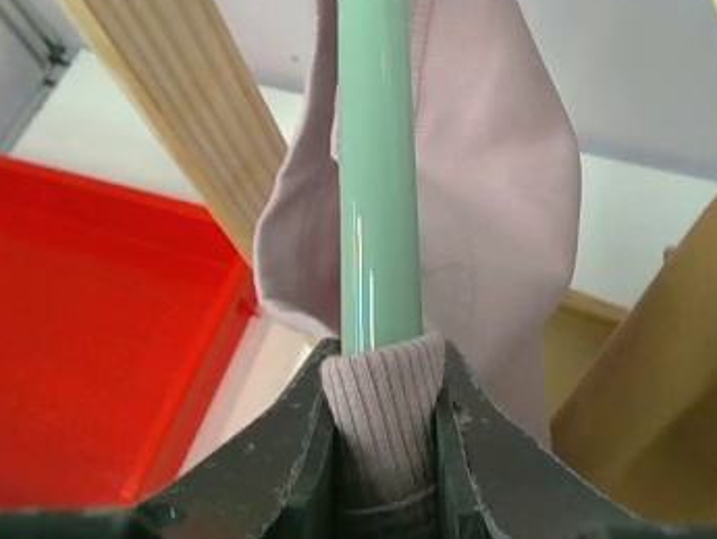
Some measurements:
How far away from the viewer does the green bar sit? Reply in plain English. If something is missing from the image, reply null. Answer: About 13 cm from the camera.
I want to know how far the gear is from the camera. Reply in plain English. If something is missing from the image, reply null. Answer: null
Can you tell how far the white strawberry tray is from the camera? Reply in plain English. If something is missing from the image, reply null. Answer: null
